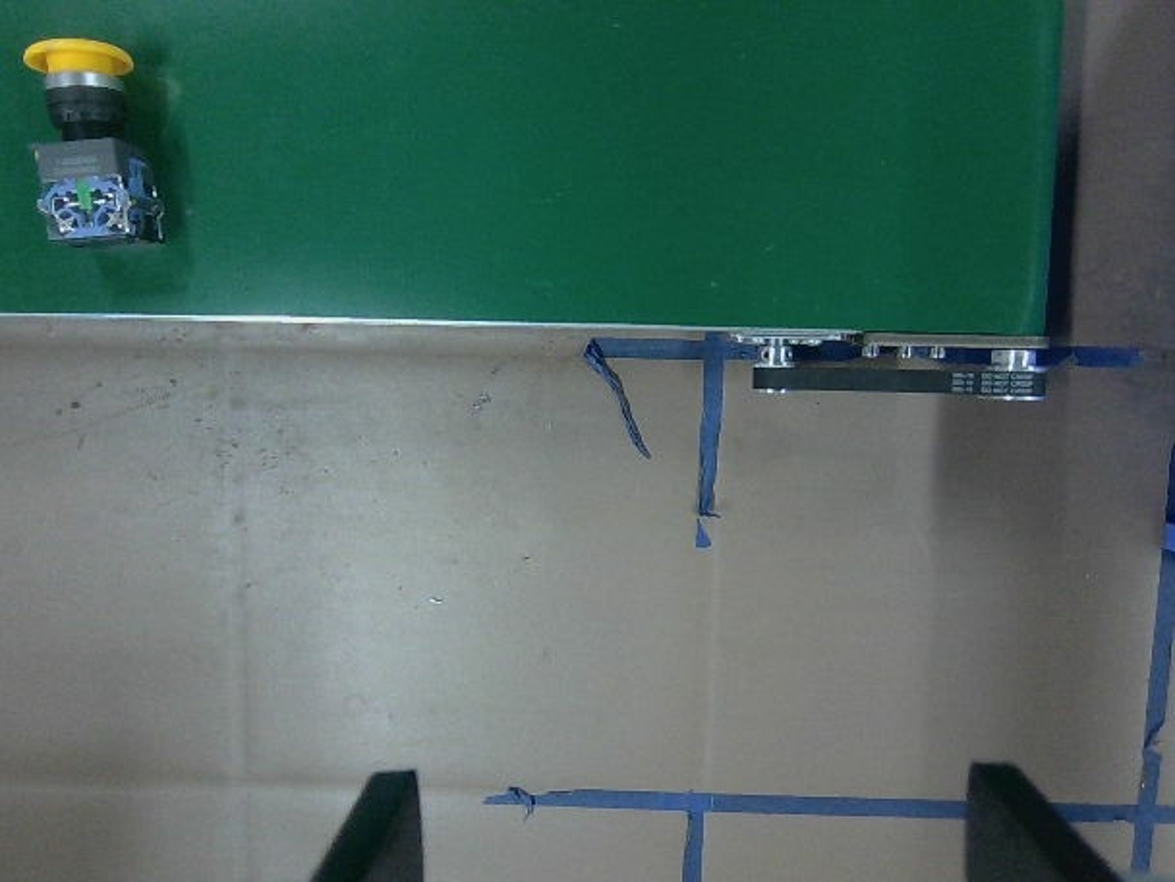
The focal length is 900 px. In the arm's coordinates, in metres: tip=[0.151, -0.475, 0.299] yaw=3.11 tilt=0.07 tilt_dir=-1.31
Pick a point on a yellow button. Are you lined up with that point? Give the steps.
Yellow button: at (53, 57)
Spot straight below the gripper: (660, 551)
Gap right in the picture ≈ -0.245 m
Gap up in the picture ≈ 0.219 m
Picture right, in the arm's axes = (cos(yaw), sin(yaw)) = (cos(3.11), sin(3.11)) = (-1.000, 0.032)
Picture up, in the arm's axes = (-sin(yaw), cos(yaw)) = (-0.032, -1.000)
Move = gap right × picture right + gap up × picture up = -0.245 × (-1.000, 0.032) + 0.219 × (-0.032, -1.000) = (0.238, -0.227) m
New position = tip + move = (0.151, -0.475) + (0.238, -0.227) = (0.389, -0.702) m
Distance to move = √(0.238² + (-0.227)²) = 0.329 m
Lined up (within 0.02 m)? 0.329 ≥ 0.02, so no
